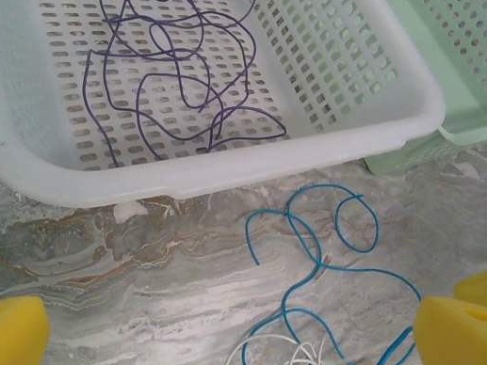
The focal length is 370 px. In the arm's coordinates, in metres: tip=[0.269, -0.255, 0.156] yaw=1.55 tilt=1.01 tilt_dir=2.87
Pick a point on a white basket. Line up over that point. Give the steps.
White basket: pixel (340, 71)
Going straight down, the gripper lands at: (138, 356)
Offset right in the image: about 0.123 m
Offset up in the image: about 0.202 m
Image right, in the arm's axes = (cos(yaw), sin(yaw)) = (cos(1.55), sin(1.55)) = (0.021, 1.000)
Image up, in the arm's axes = (-sin(yaw), cos(yaw)) = (-1.000, 0.021)
Move = offset right * image right + offset up * image up = 0.123 * (0.021, 1.000) + 0.202 * (-1.000, 0.021) = (-0.199, 0.127) m
New position = tip + move = (0.269, -0.255) + (-0.199, 0.127) = (0.070, -0.128) m
Length of the move = sqrt((-0.199)^2 + 0.127^2) = 0.236 m
Lined up already (within 0.02 m)? 0.236 >= 0.02, so no
